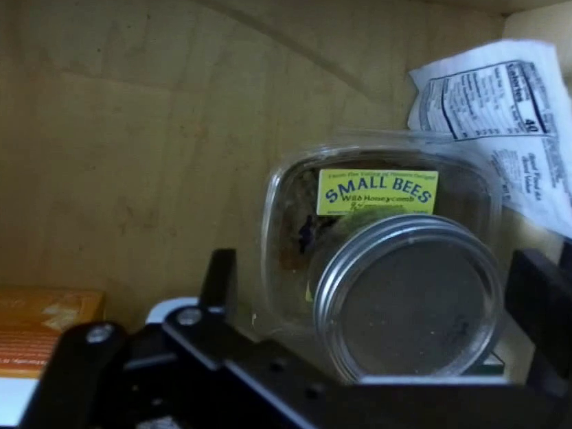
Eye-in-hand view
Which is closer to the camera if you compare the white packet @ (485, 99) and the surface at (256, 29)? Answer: The white packet @ (485, 99).
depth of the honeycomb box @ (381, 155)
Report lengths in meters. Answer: 0.275 m.
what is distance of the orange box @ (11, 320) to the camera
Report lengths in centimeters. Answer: 27.2 cm.
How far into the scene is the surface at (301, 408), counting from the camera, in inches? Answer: 3.2 in.
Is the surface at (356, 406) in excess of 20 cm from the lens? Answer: Nope.
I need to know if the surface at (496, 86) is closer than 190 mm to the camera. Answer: Nope.
